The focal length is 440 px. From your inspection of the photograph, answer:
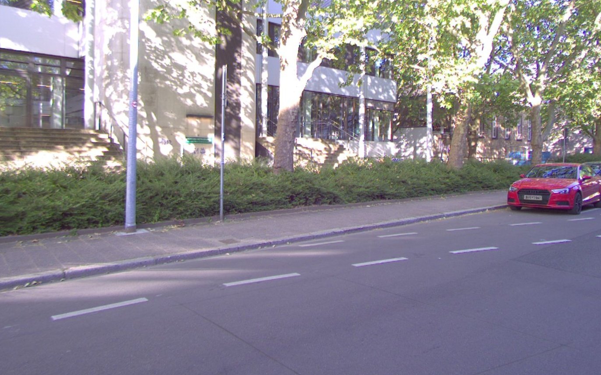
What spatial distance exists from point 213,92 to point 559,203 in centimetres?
1295

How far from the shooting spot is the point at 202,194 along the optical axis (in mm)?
9372

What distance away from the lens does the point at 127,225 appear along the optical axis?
26.0 feet

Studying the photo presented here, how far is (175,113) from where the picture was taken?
1704 cm

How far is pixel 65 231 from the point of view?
734 centimetres

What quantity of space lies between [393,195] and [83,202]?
9.06 meters

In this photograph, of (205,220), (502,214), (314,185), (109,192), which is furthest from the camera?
(502,214)

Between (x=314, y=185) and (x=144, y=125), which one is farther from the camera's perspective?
(x=144, y=125)

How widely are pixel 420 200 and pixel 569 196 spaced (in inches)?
155

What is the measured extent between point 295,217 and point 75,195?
14.8 ft

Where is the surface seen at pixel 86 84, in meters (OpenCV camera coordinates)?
(-7.95, -3.65, 15.60)

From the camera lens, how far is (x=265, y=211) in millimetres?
10209

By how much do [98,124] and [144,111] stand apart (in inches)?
69.6

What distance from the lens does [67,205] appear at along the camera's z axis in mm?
7484

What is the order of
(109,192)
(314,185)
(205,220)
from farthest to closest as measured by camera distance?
(314,185) → (205,220) → (109,192)

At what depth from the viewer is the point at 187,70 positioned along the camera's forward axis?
1723 cm

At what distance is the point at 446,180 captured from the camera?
623 inches

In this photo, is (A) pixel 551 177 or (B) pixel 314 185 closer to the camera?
(B) pixel 314 185

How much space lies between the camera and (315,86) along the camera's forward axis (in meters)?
28.7

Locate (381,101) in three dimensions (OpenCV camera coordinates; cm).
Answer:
(623, -641, 3360)

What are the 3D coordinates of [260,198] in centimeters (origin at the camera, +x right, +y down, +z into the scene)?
(-95, 25, 1019)

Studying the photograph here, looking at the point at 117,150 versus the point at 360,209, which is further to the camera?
the point at 117,150

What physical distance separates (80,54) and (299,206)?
45.1 feet
